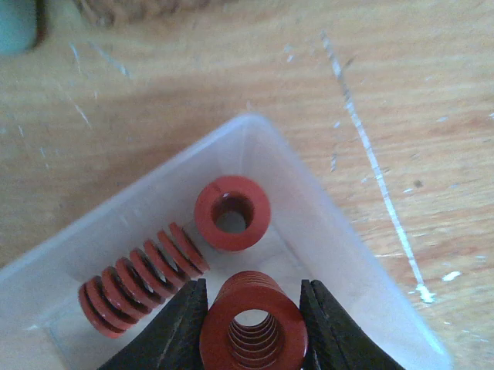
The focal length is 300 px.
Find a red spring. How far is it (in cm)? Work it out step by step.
Pixel: (116, 298)
Endpoints: (88, 319), (194, 244)
Span in the image = √((194 − 88)² + (319 − 244)²) = 130 px
Actual span ≈ 5.3 cm
Distance = focal length × actual span ÷ span in the image = 300 × 5.3 ÷ 130 = 12.2 cm
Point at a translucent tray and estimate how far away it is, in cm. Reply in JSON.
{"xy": [309, 242], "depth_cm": 17.0}
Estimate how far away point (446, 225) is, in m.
0.177
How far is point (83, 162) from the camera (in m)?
0.172
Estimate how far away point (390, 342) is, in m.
0.161
